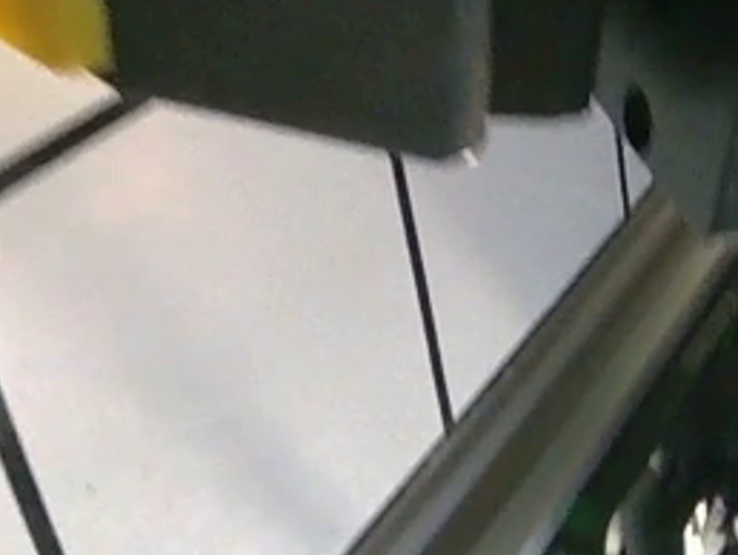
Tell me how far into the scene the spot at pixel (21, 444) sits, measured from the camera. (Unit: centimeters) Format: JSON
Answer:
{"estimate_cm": 14.4}
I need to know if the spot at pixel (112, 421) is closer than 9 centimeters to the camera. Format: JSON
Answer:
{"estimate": false}
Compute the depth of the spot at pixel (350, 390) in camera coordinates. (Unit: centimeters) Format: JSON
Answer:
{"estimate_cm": 21.1}
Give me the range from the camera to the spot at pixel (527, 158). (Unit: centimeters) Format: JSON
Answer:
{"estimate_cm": 26.3}
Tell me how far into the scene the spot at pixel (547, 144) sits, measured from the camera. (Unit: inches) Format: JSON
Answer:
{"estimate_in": 10.7}
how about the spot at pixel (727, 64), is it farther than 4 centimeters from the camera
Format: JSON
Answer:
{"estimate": true}
